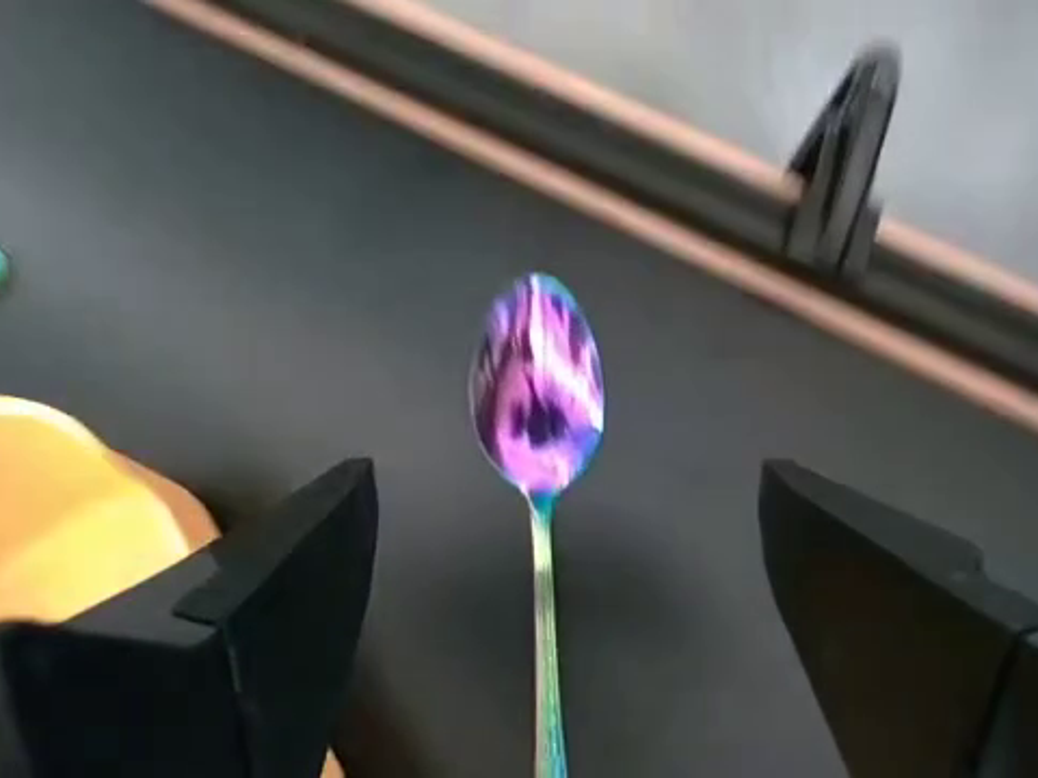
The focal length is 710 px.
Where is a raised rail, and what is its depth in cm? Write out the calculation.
Pixel: (976, 320)
Opposite edges: (669, 252), (721, 142)
Size in pixels = √((721 - 669)² + (252 - 142)²) = 122 px
Physical size ≈ 3.9 cm
Distance from the camera = focal length · physical size / size in pixels = 710 · 3.9 / 122 = 22.7 cm
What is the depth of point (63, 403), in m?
0.243
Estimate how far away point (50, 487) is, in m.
0.215
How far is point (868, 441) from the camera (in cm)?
22.4
